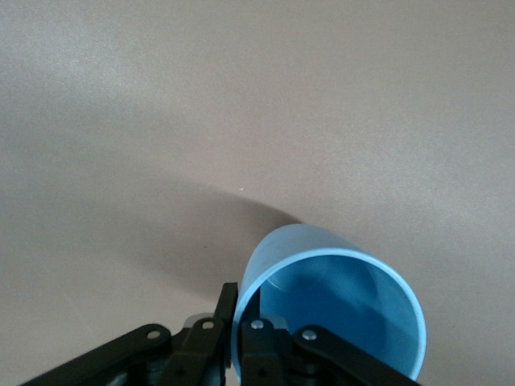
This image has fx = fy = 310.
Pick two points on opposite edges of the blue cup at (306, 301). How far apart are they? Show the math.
True size ~ 7.1 cm
Edges: (238, 301), (419, 302)
Size in the image = sqrt((419 - 238)**2 + (302 - 301)**2) = 181 px
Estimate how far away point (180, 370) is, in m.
0.09
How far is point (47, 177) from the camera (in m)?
0.20
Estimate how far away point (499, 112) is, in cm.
20.5
